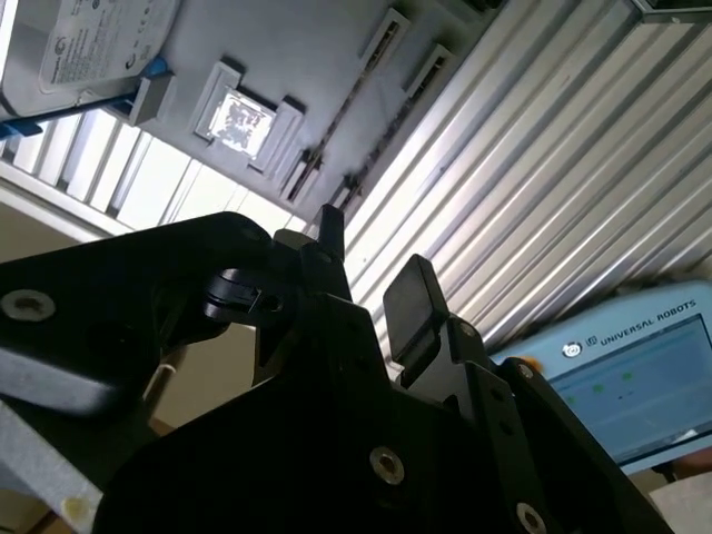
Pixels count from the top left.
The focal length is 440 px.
[request] For this image, determine the depth of the ram near column 356, row 94.
[reply] That's 30.3cm.
[request] For this image, determine the depth of the point at column 481, row 39.
[reply] That's 29.3cm.
[request] For this image, determine the depth of the point at column 402, row 224.
[reply] That's 36.1cm.
[request] For this image, determine the depth of the point at column 247, row 194.
[reply] That's 34.6cm.
[request] For this image, determine the depth of the point at column 661, row 337.
[reply] That's 38.0cm.
[request] For this image, determine the depth of the point at column 669, row 51.
[reply] That's 29.8cm.
[request] How far is the point at column 445, row 255 from where the picture was taken?
[reply] Looks like 37.5cm.
[request] So how far away from us is the point at column 108, row 251 in this picture?
[reply] Around 8.2cm.
